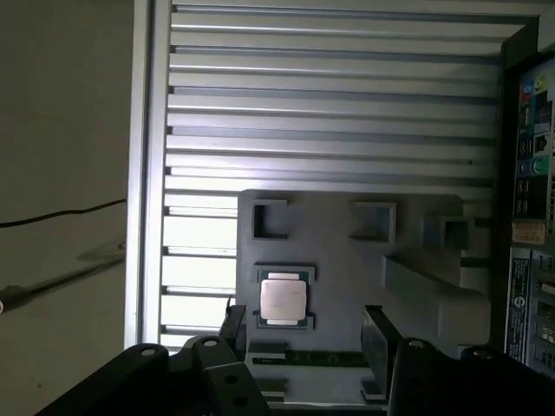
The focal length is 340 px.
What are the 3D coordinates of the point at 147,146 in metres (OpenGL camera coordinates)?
(-0.130, 0.066, -0.341)

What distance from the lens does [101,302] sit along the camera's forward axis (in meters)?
1.19

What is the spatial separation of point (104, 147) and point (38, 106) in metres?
0.27

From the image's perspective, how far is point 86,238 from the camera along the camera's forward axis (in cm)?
118.1

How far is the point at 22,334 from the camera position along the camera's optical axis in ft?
3.93

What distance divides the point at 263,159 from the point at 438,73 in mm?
190

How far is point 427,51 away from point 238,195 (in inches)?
9.10

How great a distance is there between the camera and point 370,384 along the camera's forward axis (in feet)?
1.08

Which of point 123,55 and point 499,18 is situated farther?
point 123,55

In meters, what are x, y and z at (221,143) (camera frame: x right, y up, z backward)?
(-0.056, 0.068, -0.336)

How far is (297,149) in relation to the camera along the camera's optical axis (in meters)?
0.34

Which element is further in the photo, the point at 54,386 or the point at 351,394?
the point at 54,386

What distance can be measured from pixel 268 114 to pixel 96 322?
116.5 cm

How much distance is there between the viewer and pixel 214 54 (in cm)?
33.4

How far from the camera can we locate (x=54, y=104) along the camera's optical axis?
1.17 metres

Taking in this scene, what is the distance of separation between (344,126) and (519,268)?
21.1cm

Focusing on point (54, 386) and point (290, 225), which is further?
point (54, 386)

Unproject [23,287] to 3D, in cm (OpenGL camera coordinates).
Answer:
(-36.1, -10.6, -48.0)

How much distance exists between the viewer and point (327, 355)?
0.33 m

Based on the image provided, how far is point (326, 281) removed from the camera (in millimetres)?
332

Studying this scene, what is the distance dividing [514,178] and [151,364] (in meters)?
0.34
